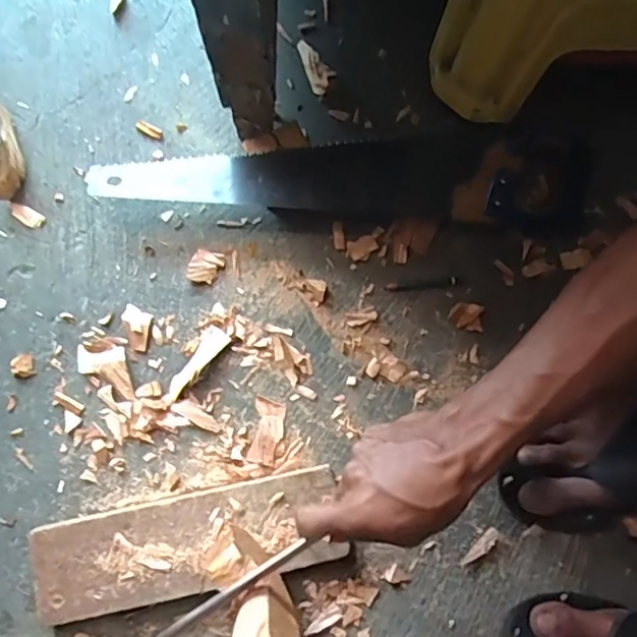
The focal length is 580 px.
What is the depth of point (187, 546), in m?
0.513
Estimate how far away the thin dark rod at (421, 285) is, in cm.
58.9
